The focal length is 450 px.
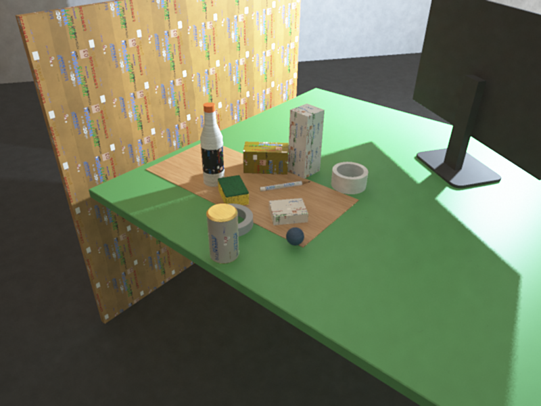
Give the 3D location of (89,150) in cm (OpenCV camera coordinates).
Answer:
(-53.8, -15.6, 134.6)

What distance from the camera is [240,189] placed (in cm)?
118.9

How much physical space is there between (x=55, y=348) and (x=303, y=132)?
1129 millimetres

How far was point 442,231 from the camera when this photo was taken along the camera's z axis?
3.658ft

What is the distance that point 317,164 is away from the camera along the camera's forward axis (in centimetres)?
133.4

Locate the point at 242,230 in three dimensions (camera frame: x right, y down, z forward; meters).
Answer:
(-0.067, 0.065, 1.083)

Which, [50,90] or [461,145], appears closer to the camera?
[50,90]

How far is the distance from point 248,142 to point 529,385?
91.3 cm

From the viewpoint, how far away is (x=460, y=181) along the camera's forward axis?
1.301 m

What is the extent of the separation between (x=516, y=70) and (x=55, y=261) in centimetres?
182.6

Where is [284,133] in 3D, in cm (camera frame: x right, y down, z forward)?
(4.8, -24.2, 157.8)

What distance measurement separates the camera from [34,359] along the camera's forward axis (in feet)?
4.996

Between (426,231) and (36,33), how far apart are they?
107.5 centimetres

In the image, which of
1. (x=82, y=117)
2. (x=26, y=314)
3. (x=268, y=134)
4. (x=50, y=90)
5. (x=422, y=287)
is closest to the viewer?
(x=422, y=287)

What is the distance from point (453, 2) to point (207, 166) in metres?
0.837

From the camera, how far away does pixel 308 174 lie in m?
1.320

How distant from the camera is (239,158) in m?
1.416

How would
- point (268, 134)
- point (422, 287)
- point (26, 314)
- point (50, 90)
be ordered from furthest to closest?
1. point (26, 314)
2. point (268, 134)
3. point (50, 90)
4. point (422, 287)

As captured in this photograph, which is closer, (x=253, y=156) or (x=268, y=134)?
(x=253, y=156)

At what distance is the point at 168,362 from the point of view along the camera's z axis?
4.986 feet

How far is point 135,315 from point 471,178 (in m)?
1.249

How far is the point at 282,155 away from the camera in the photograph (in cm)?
130.2
